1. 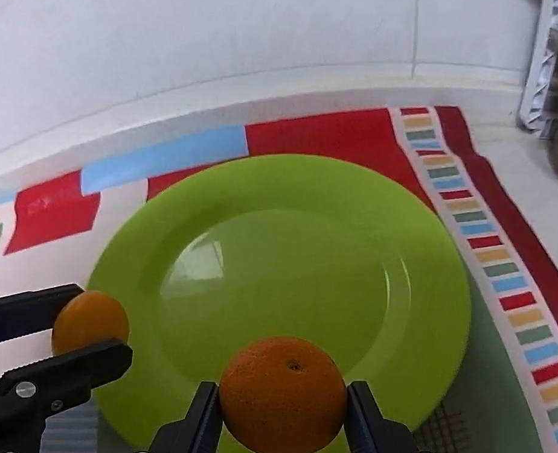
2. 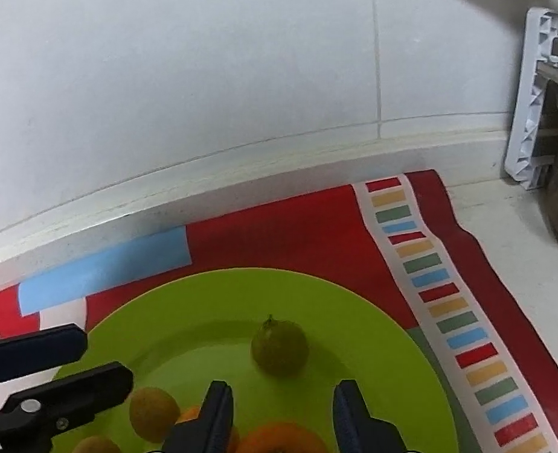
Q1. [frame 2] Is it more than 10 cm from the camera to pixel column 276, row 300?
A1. yes

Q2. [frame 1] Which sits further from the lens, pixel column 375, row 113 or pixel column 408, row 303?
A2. pixel column 375, row 113

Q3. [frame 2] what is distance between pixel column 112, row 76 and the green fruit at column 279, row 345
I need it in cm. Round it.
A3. approx. 20 cm

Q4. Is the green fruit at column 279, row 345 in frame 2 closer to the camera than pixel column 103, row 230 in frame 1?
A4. yes

